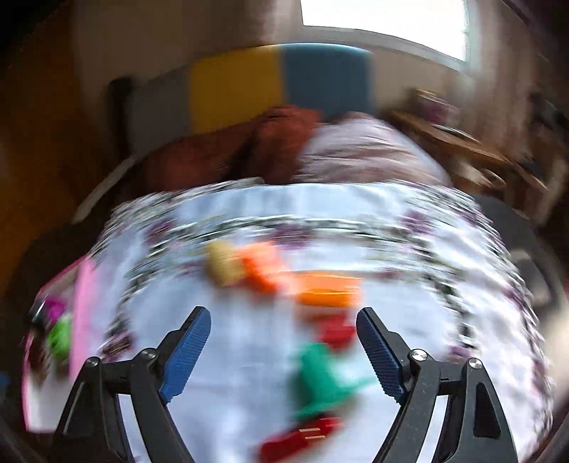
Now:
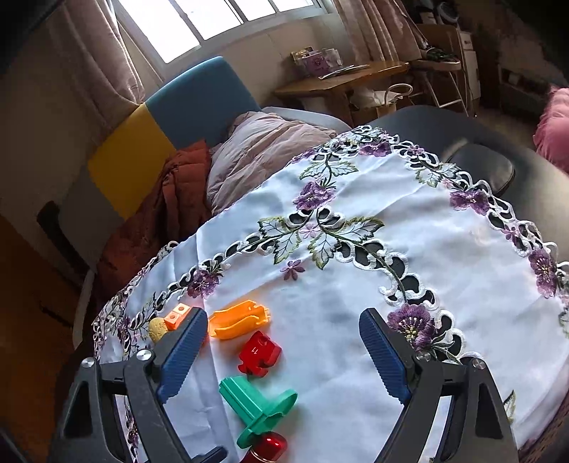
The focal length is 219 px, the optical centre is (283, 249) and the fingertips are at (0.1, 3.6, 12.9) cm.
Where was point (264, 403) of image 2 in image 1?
[339, 383]
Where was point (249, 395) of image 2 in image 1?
[327, 370]
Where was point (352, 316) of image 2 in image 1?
[426, 336]
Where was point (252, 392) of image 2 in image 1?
[329, 368]
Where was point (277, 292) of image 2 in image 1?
[366, 284]
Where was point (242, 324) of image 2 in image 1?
[332, 297]
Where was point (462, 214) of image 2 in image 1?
[510, 306]
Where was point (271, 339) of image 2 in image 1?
[352, 323]
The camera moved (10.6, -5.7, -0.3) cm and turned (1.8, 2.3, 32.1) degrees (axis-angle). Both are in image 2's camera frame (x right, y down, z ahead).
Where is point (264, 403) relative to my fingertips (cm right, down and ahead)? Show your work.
Same point in image 1: (339, 383)
Lens distortion: too large to triangulate
Depth by eye ~ 14.9 cm
Right of the camera ~ -1.5 cm
Down from the camera ~ 12.9 cm
Offset = (right, down, depth) - fingertips = (-1.5, 12.9, 14.9) - (0.1, 3.6, 12.9) = (-1.6, 9.3, 2.0) cm
Between the fingers? no
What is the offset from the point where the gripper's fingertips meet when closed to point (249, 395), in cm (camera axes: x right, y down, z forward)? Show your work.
Same point in image 1: (327, 370)
Lens distortion: too large to triangulate
Depth by eye ~ 15.5 cm
Right of the camera ~ -2.9 cm
Down from the camera ~ 12.5 cm
Offset = (right, down, depth) - fingertips = (-2.9, 12.5, 15.5) - (0.1, 3.6, 12.9) = (-3.0, 8.9, 2.6) cm
Between the fingers? no
